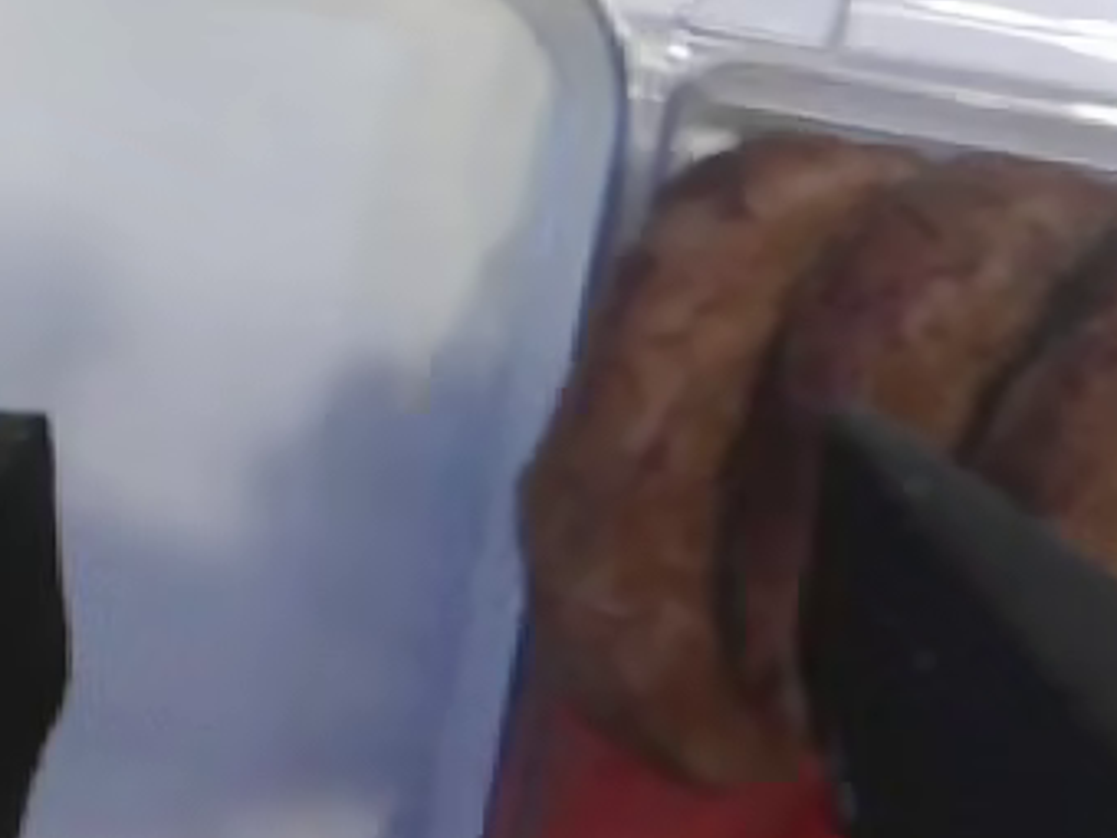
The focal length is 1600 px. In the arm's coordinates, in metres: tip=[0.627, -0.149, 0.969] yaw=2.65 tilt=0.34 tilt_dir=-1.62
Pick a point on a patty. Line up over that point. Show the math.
Patty: at (622, 484)
Where the gripper would land: (552, 317)
Gap right in the picture ≈ 0.013 m
Gap up in the picture ≈ -0.012 m
Picture right, in the arm's axes = (cos(yaw), sin(yaw)) = (cos(2.65), sin(2.65)) = (-0.882, 0.472)
Picture up, in the arm's axes = (-sin(yaw), cos(yaw)) = (-0.472, -0.882)
Move = gap right × picture right + gap up × picture up = 0.013 × (-0.882, 0.472) + (-0.012) × (-0.472, -0.882) = (-0.006, 0.017) m
Target = tip + move = (0.627, -0.149) + (-0.006, 0.017) = (0.621, -0.132) m
Length of the move = √((-0.006)² + 0.017²) = 0.018 m
Lined up already (within 0.02 m)? 0.018 < 0.02, so yes
